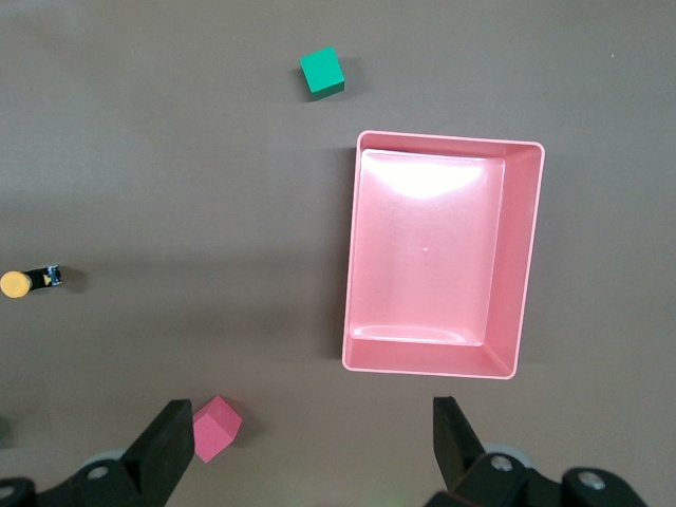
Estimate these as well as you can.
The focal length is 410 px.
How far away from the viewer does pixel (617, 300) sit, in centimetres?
about 65 centimetres
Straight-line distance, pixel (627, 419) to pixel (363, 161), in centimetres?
about 62 centimetres
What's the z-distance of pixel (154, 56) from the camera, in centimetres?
about 60 centimetres
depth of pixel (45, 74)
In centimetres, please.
about 61 centimetres
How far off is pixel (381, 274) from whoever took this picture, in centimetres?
about 65 centimetres
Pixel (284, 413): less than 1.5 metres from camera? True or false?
true
